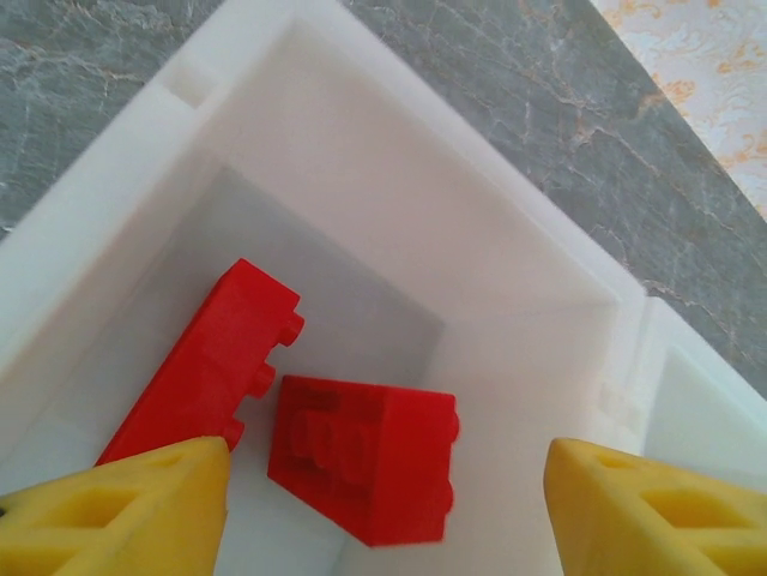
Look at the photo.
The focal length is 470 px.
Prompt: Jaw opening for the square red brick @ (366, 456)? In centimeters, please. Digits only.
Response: 3.1

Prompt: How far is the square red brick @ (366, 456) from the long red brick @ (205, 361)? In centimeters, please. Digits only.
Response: 4.5

